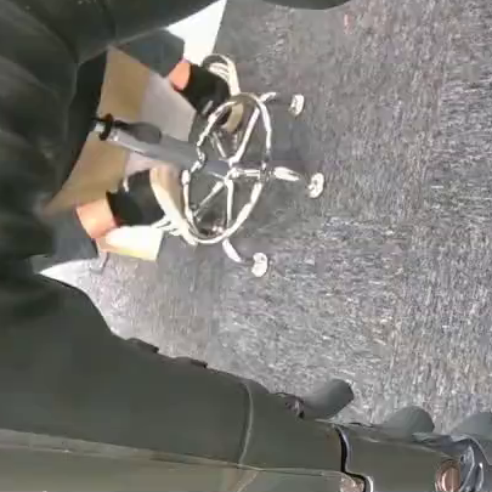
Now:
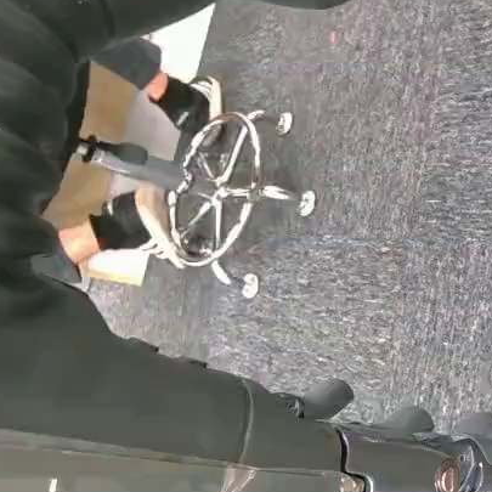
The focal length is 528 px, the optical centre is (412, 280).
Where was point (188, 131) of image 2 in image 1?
[202, 112]
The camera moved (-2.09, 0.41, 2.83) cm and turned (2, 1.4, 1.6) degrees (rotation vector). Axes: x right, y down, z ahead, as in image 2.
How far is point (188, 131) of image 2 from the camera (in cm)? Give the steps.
Match in image 1: (202, 112)
Lens distortion: small
With the camera's turn undone = (202, 112) rotated by (-2, -1.4, -1.6) degrees = (185, 137)
Shift in y = 137 − 131 = 6 px, too small to triangulate
Depth ≈ 154.4 cm
